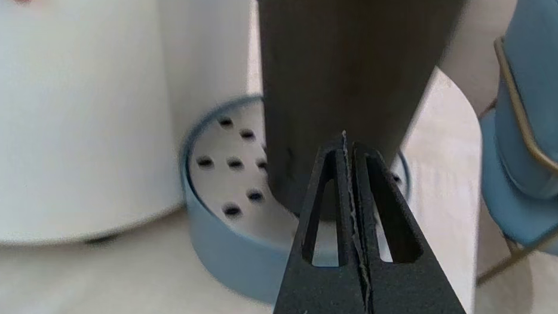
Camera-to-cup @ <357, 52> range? ~4.7 inches
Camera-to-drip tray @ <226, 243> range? ~7.4 inches
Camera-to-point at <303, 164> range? ~6.4 inches
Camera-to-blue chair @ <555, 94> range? ~23.7 inches
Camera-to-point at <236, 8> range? ~8.0 inches
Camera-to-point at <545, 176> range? ~25.3 inches
